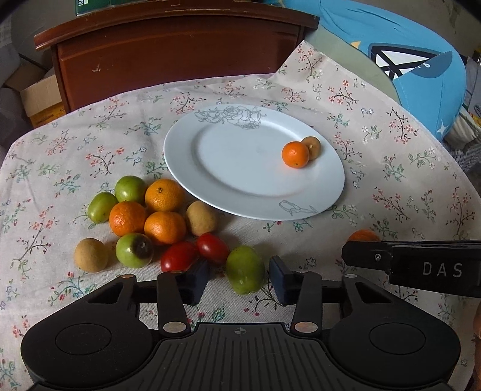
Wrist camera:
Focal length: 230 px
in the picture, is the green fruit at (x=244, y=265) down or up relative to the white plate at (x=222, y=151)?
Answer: down
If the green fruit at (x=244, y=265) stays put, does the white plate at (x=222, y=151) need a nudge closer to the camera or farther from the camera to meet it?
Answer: closer
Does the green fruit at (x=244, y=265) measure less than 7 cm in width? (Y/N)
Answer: Y
